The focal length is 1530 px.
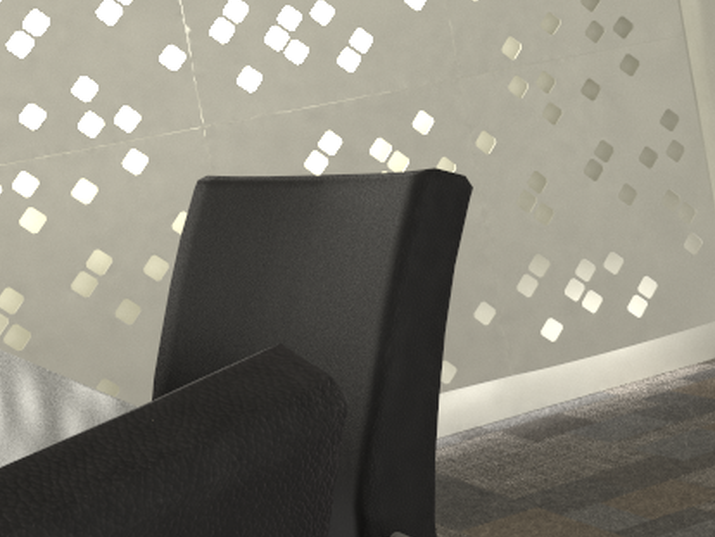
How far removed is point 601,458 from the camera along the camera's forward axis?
3022 mm

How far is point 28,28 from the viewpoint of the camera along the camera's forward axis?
2929 mm

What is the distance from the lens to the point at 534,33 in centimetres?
338

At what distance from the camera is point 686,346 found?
12.0ft

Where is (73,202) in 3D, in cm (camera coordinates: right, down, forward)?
(-55, -13, 293)

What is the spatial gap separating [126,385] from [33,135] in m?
0.52

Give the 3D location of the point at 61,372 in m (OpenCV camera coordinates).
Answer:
(-0.57, 0.20, 2.92)

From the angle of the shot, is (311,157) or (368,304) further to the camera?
(311,157)

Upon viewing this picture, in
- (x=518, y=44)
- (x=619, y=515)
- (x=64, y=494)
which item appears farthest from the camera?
(x=518, y=44)

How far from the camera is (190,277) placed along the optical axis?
128 cm

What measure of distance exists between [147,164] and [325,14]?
528 mm

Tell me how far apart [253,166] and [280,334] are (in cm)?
194

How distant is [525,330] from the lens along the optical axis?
337 centimetres

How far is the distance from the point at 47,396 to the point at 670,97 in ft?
9.05

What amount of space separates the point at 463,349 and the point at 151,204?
768mm

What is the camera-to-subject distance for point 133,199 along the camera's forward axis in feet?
9.79

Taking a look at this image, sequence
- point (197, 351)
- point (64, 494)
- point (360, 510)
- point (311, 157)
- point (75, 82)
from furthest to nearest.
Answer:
point (311, 157) → point (75, 82) → point (197, 351) → point (360, 510) → point (64, 494)

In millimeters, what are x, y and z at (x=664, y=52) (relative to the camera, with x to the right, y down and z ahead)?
(695, -492, 3519)

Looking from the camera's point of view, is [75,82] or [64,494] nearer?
[64,494]

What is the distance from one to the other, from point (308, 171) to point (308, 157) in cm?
10

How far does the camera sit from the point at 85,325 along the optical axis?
2938 mm

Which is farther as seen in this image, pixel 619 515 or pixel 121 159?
pixel 121 159

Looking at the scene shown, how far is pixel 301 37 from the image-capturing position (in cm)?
310
